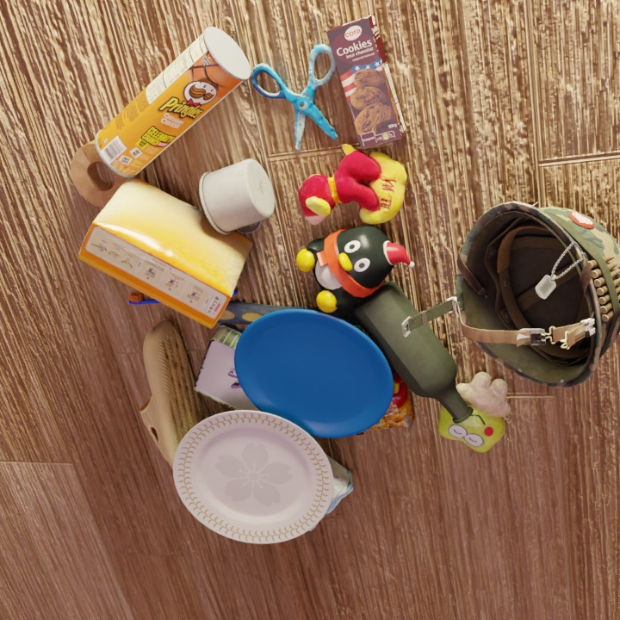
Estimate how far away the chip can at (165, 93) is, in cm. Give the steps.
Opposite edges: (108, 167), (237, 44)
Real size across the line of sight ≈ 22.6 cm
Size in the image = √((237 - 108)² + (167 - 44)²) = 178 px
Focal length ≈ 790 px
Distance from the camera = focal length · real size / size in the image = 790 · 22.6 / 178 = 100.3 cm
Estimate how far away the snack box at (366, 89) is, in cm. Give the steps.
Opposite edges: (350, 22), (384, 143)
Real size across the line of sight ≈ 14.8 cm
Size in the image = √((384 - 350)² + (143 - 22)²) = 126 px
Distance from the camera = focal length · real size / size in the image = 790 · 14.8 / 126 = 92.8 cm
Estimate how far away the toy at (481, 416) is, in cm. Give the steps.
Opposite edges: (480, 371), (480, 453)
Real size across the line of sight ≈ 11.2 cm
Size in the image = 453 - 371 = 82 px
Distance from the camera = focal length · real size / size in the image = 790 · 11.2 / 82 = 107.9 cm
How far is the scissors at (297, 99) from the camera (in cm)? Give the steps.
Opposite edges: (268, 65), (296, 149)
Real size across the line of sight ≈ 11.0 cm
Size in the image = √((296 - 268)² + (149 - 65)²) = 89 px
Distance from the camera = focal length · real size / size in the image = 790 · 11.0 / 89 = 97.6 cm
